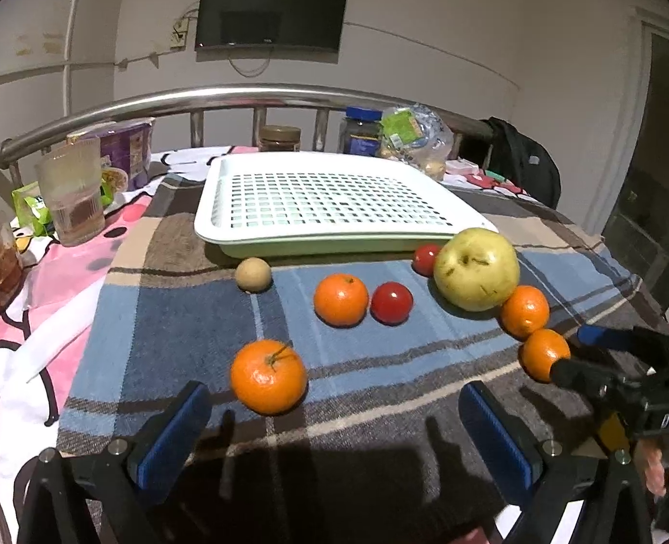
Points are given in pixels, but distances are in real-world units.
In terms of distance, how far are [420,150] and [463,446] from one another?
520 mm

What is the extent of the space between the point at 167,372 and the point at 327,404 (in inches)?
3.81

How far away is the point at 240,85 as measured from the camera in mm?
535

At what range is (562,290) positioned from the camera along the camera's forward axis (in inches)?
11.67

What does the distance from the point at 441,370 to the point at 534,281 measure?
0.214m

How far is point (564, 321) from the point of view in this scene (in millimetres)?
245

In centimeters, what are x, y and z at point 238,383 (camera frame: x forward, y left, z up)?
(13.1, 4.7, -5.3)

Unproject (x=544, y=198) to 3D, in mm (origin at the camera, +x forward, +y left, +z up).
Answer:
(820, -725, 273)

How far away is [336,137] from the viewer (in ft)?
2.209

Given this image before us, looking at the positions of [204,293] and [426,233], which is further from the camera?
[426,233]

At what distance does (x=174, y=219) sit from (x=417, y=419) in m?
0.289

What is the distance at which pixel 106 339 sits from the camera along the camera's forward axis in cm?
15.4

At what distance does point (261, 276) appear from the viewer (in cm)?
21.1

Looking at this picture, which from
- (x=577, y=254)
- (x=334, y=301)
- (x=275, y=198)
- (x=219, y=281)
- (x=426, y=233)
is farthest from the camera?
(x=577, y=254)

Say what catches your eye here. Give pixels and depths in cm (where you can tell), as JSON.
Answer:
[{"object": "red tomato", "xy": [390, 302], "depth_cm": 20.1}, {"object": "dark screen", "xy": [269, 15]}, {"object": "metal rail", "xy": [223, 97], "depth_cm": 52.7}]

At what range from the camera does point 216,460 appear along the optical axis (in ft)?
0.372

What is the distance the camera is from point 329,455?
126mm

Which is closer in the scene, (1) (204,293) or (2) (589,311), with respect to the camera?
(1) (204,293)
